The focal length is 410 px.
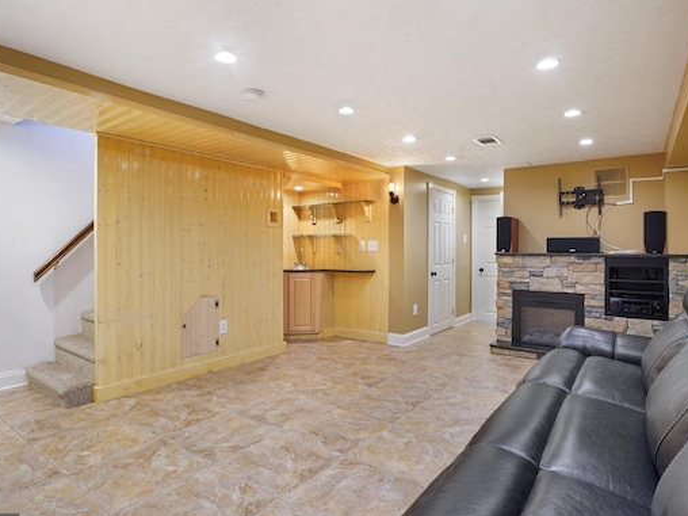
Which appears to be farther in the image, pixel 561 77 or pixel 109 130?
pixel 109 130

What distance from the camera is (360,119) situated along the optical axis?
3.42m

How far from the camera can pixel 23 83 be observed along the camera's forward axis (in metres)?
2.48

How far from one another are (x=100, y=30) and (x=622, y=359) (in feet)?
11.3

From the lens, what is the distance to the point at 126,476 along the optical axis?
229cm

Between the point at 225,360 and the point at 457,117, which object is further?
the point at 225,360

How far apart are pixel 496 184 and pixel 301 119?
14.0ft

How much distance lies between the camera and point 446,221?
624 centimetres

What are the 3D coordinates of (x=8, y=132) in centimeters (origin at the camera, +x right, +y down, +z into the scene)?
(-306, -115, 389)

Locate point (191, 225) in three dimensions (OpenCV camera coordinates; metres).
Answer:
(-1.49, -0.32, 4.11)

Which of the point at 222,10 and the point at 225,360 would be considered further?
the point at 225,360

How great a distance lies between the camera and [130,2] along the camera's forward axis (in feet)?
6.06

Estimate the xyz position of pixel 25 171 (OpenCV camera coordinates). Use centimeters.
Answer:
(-298, -81, 399)

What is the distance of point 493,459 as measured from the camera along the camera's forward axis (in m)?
1.27

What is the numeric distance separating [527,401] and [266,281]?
138 inches

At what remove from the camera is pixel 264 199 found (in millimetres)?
4811

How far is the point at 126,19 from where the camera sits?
1.98 metres

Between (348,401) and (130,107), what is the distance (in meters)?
2.68

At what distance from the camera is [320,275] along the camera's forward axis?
5764mm

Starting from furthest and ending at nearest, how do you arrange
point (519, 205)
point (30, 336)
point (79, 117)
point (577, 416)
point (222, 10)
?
point (519, 205) → point (30, 336) → point (79, 117) → point (222, 10) → point (577, 416)

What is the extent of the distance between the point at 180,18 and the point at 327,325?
448 cm

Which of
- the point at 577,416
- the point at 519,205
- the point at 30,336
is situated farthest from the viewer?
the point at 519,205

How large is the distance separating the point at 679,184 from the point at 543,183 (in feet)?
4.44
